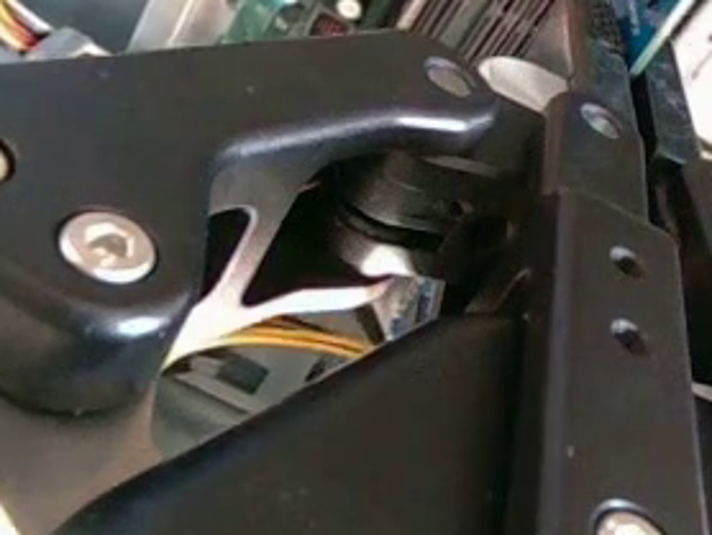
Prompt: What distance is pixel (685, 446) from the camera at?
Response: 3.0 inches

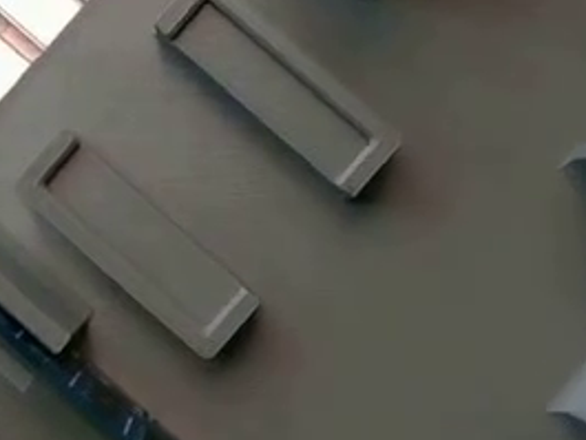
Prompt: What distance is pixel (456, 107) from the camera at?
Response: 8.2 inches

